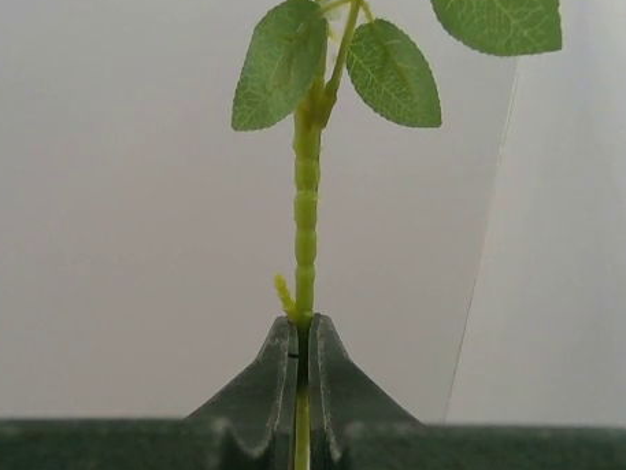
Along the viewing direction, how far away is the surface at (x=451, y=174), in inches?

21.5 inches

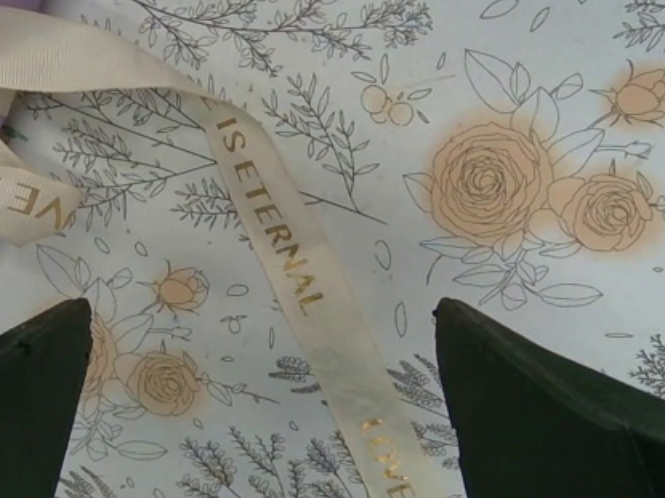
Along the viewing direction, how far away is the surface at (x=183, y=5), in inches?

8.4 inches

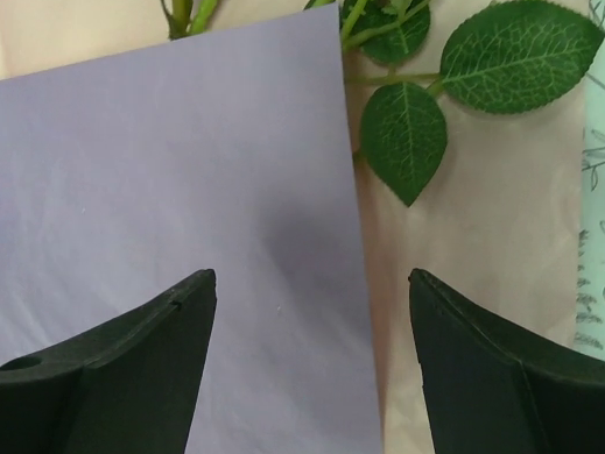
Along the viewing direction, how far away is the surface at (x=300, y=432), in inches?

8.5 inches

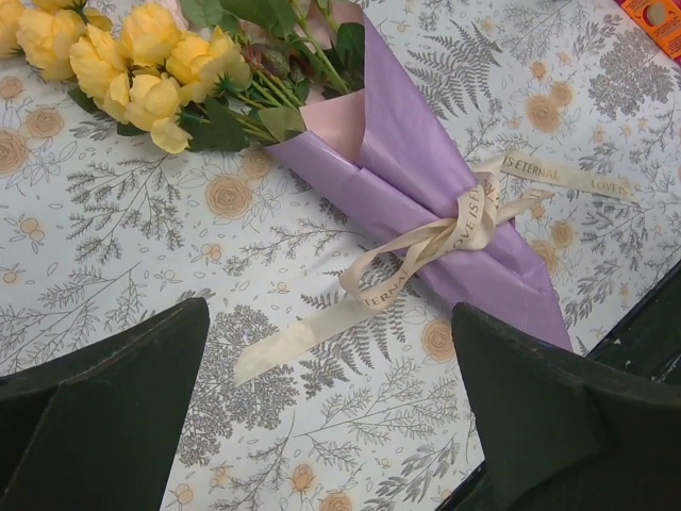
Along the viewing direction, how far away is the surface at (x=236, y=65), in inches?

13.1 inches

